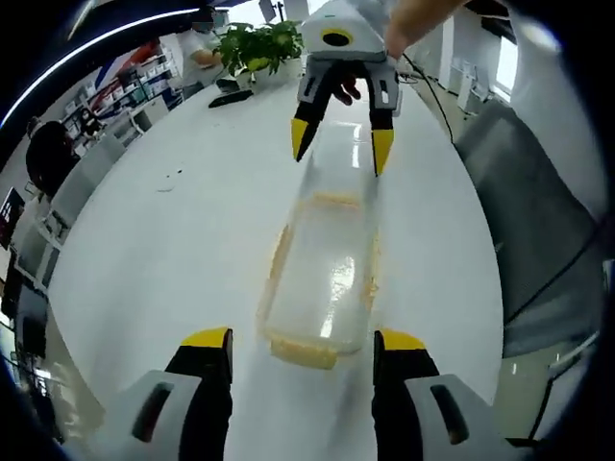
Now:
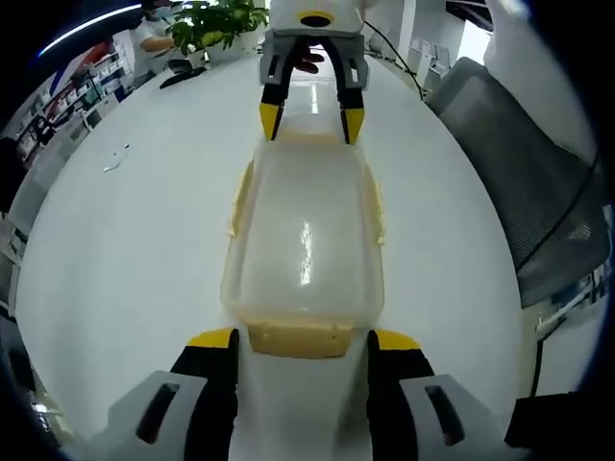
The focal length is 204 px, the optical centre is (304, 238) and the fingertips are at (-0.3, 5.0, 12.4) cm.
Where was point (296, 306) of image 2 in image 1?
[305, 332]
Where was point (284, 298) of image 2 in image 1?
[299, 325]
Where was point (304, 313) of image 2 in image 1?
[309, 337]
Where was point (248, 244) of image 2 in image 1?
[279, 284]
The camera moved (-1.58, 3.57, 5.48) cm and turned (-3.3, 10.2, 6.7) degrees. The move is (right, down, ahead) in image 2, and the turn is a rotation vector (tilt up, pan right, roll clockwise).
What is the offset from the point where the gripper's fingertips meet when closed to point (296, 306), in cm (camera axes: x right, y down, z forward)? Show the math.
Same point in image 1: (305, 332)
Lens distortion: too large to triangulate
Estimated depth ≈ 13.1 cm
Right of the camera ≈ -0.5 cm
Down from the camera ≈ 4.6 cm
Offset = (right, down, depth) - fingertips = (-0.5, 4.6, 13.1) - (-0.3, 5.0, 12.4) = (-0.2, -0.4, 0.7) cm
Between the fingers? maybe
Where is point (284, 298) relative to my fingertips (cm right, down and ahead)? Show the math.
Same point in image 1: (299, 325)
Lens distortion: too large to triangulate
Estimated depth ≈ 13.4 cm
Right of the camera ≈ -1.3 cm
Down from the camera ≈ 4.1 cm
Offset = (right, down, depth) - fingertips = (-1.3, 4.1, 13.4) - (-0.3, 5.0, 12.4) = (-1.0, -0.9, 1.0) cm
Between the fingers? maybe
